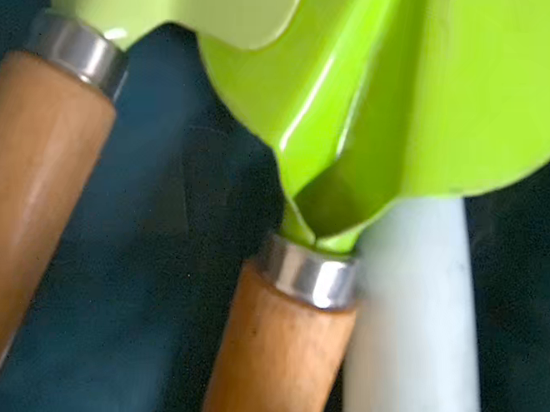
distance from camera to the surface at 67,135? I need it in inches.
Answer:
It's roughly 3.4 inches from the lens.
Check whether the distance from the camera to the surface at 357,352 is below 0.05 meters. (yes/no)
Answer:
no
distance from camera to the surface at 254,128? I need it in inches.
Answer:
Roughly 3.7 inches.
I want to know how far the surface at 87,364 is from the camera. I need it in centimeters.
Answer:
The depth is 11.9 centimeters.
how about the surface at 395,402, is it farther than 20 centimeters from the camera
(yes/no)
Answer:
no
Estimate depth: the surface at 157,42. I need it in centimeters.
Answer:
I'd estimate 11.0 centimeters.
